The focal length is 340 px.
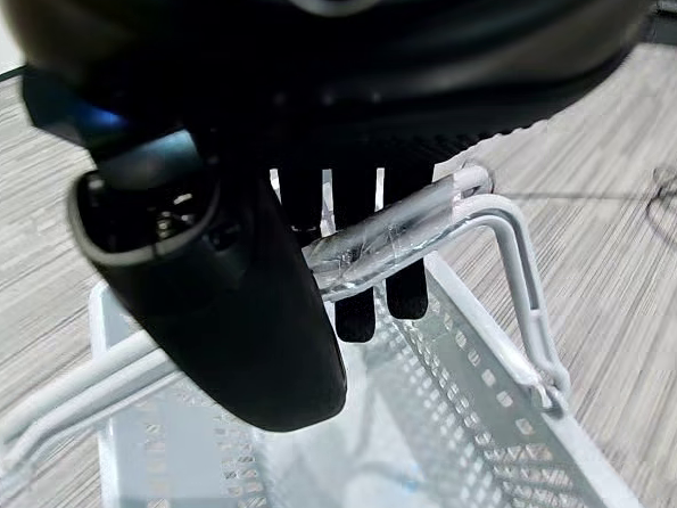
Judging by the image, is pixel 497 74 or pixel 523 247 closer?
pixel 497 74

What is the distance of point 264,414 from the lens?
0.259ft

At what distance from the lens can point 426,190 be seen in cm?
10.7

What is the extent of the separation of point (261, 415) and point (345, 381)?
2.3 cm

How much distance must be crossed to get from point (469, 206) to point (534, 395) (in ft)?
0.501

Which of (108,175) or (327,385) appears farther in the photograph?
(327,385)

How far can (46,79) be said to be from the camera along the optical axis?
2.06 inches

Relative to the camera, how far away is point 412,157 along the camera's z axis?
0.236ft

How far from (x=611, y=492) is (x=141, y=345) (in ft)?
0.816

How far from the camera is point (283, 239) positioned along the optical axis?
0.066 meters

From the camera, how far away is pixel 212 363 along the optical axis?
0.220 feet

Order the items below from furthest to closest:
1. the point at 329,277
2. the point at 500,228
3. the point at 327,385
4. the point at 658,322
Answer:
1. the point at 658,322
2. the point at 500,228
3. the point at 329,277
4. the point at 327,385

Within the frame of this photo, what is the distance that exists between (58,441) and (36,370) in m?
0.708

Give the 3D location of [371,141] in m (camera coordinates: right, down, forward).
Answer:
(0.006, -0.020, 0.062)

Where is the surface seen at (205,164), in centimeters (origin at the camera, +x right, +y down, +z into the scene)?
(-2.3, -1.5, 5.9)

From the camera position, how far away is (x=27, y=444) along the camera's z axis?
0.405ft

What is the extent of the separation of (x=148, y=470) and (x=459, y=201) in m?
0.244

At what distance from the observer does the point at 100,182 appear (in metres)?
0.060

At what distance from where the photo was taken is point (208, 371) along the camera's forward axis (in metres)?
0.068

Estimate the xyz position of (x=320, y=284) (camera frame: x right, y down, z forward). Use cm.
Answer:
(-0.6, 0.9, 10.4)

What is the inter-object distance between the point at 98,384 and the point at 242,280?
0.099 m

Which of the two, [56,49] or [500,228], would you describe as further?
[500,228]

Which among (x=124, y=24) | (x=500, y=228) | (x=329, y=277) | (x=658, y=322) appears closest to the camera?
(x=124, y=24)
